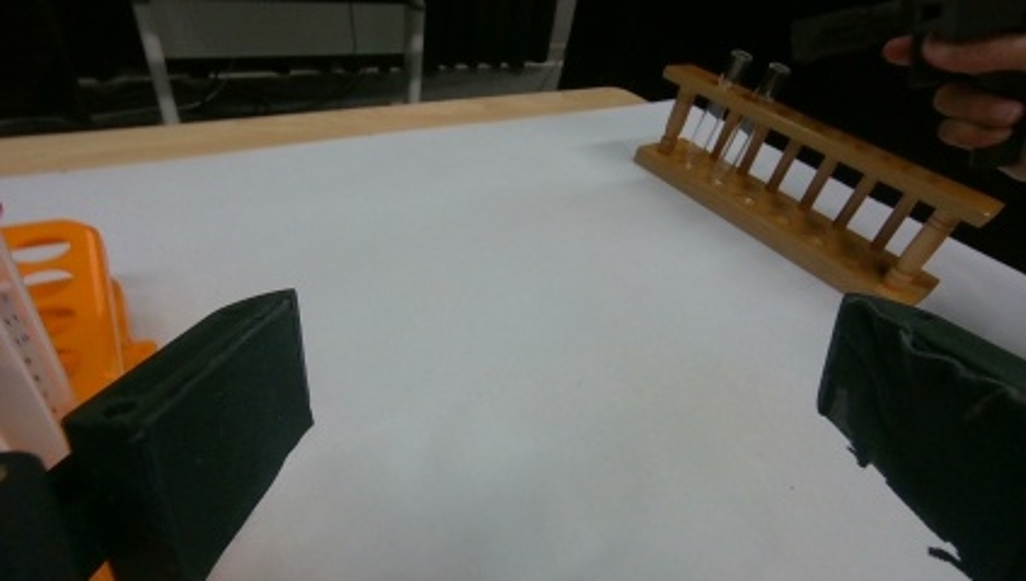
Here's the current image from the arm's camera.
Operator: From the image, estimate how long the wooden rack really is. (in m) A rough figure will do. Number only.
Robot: 0.21
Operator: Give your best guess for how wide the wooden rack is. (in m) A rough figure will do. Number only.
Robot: 0.09
